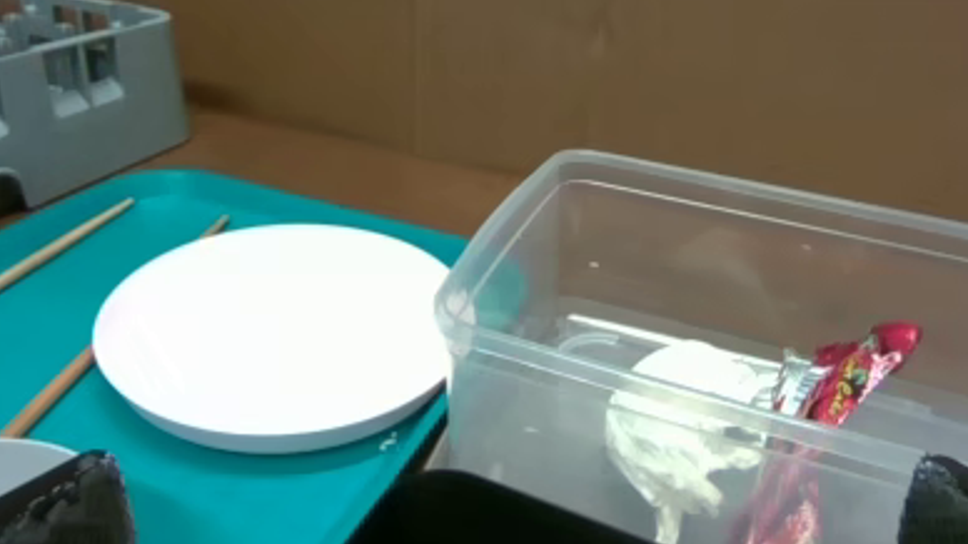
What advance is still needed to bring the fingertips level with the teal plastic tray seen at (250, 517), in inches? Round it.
6

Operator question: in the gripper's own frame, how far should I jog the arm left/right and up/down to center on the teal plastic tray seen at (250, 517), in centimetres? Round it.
left by 10, down by 17

